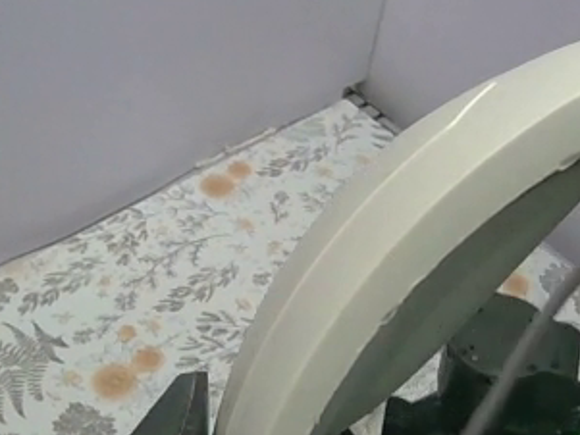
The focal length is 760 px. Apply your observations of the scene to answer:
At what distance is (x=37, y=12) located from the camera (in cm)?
66.5

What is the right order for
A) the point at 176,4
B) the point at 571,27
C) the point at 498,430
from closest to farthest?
the point at 498,430 → the point at 176,4 → the point at 571,27

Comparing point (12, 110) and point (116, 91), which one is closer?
point (12, 110)

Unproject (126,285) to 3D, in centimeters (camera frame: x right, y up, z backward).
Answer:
(-17.3, -7.3, -78.7)

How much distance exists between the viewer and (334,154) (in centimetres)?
97.8

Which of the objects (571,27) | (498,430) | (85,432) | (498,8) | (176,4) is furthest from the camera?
(498,8)

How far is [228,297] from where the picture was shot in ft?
2.613

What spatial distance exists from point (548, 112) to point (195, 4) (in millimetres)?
735

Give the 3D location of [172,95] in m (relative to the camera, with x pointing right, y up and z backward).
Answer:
(-0.129, 0.132, -0.839)

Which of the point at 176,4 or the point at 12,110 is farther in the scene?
the point at 176,4

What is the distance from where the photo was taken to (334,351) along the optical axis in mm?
91

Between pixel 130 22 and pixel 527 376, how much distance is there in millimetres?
521

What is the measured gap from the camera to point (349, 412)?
4.21 inches

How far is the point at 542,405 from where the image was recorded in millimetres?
411

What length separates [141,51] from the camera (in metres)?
0.774

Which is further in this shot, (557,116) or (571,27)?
(571,27)

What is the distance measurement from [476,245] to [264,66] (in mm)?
841

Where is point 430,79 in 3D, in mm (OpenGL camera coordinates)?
(179, 174, -1009)

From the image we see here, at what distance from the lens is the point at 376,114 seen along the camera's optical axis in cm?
107.2

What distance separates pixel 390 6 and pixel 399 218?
966 millimetres

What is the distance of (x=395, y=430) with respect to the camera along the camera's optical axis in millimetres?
440

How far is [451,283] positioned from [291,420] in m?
0.032

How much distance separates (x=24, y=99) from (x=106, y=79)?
92 mm
